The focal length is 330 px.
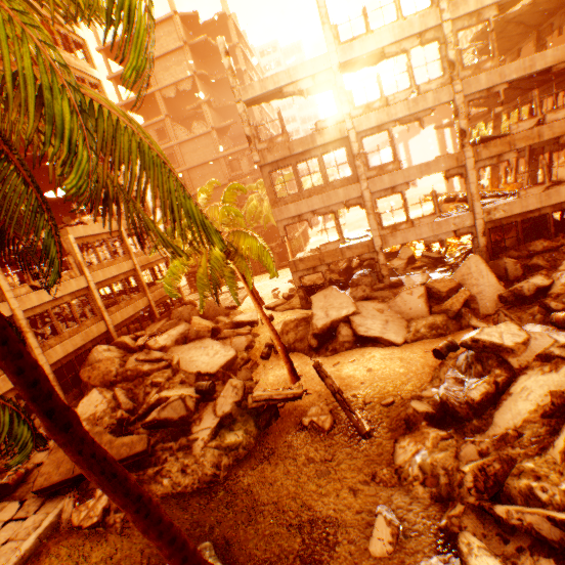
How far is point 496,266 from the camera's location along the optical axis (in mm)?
15793

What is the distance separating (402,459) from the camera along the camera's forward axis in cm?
880

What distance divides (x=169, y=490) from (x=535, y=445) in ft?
33.9

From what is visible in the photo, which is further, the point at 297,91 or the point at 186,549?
the point at 297,91

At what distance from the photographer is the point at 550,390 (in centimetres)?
696

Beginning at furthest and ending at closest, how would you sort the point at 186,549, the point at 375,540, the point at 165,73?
the point at 165,73
the point at 375,540
the point at 186,549

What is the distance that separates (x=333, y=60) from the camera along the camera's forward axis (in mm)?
15564

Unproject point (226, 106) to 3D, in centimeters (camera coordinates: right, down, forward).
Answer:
(-712, -2236, 4181)

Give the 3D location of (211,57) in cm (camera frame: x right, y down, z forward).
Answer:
(-888, -2802, 4095)

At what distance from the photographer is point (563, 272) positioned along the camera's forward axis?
1316 cm

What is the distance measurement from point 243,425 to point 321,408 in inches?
126

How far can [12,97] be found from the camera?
7.71 ft

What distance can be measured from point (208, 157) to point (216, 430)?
35.6m

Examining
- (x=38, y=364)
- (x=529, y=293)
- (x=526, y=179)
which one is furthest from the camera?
(x=526, y=179)

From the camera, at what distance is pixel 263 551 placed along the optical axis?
7.84m

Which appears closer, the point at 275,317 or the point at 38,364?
the point at 38,364

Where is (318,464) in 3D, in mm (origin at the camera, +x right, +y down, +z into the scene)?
(1079, 5407, 9731)

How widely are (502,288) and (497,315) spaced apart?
8.19ft

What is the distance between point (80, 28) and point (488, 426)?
36.3 metres

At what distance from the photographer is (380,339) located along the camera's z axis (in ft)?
47.4

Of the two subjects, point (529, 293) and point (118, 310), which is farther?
point (118, 310)

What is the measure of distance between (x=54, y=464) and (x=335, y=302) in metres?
13.0

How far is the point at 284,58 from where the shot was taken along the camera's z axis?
255 feet
